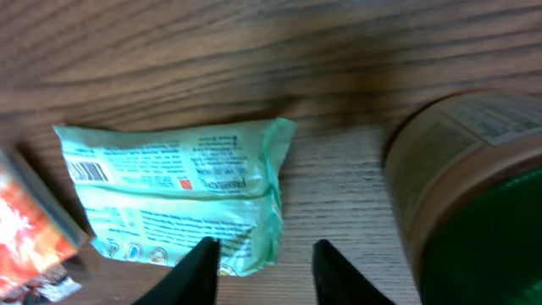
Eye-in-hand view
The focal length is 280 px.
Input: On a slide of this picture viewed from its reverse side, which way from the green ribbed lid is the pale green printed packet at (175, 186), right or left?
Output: Right.
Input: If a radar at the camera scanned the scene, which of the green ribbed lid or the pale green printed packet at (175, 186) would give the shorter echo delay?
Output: The green ribbed lid.
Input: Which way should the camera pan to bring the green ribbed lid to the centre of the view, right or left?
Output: Right.
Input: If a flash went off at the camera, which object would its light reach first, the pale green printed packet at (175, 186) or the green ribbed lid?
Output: The green ribbed lid.
